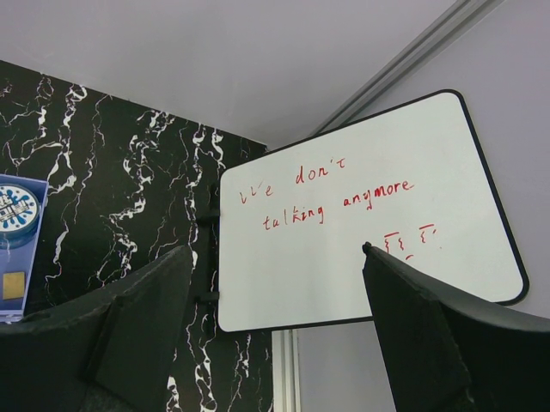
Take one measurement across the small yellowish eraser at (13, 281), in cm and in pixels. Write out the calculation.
Physical span ~ 3.2 cm
Edges: (13, 272), (13, 298)
Apparent span = 298 - 272 = 26 px
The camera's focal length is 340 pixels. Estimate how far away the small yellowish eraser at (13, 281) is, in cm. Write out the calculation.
Distance from the camera = focal length * physical span / apparent span = 340 * 3.2 / 26 = 41.8 cm
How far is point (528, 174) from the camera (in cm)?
37.9
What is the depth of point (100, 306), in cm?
8.2
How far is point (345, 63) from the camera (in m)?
0.552
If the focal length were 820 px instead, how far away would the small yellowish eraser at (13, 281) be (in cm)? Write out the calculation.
Distance from the camera = focal length * physical span / apparent span = 820 * 3.2 / 26 = 100.9 cm
